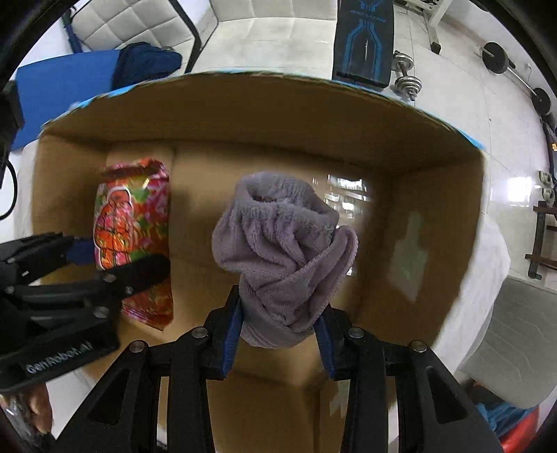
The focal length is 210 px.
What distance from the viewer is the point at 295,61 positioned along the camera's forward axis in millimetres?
425

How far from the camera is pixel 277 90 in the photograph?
7.3 cm

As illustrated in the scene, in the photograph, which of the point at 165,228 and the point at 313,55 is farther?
the point at 313,55

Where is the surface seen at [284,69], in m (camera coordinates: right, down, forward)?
(0.020, -0.434, 0.434)

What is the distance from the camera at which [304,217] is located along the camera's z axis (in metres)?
0.082

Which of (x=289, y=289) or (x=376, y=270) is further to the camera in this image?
(x=376, y=270)

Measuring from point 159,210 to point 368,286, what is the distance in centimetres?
16.8

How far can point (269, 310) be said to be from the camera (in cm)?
9.1

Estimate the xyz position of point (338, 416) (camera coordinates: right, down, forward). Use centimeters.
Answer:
(4.9, 14.5, 12.2)

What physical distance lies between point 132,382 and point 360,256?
16.8 centimetres

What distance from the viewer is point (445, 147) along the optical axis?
69mm

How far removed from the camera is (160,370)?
0.193 feet

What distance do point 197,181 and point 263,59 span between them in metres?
0.503

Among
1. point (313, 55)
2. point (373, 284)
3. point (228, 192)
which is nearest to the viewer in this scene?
point (373, 284)

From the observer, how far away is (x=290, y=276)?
0.084 m

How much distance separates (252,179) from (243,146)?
88mm

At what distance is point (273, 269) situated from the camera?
0.086 m

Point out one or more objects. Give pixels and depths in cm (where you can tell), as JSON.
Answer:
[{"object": "white cloth-covered table", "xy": [494, 258]}, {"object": "dark garment", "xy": [146, 62]}, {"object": "box", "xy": [434, 216]}, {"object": "packet", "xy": [132, 237], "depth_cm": 12.4}, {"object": "blue mat", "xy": [62, 80]}, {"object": "bunched lilac fleece sock", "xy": [282, 251], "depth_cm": 8.6}]
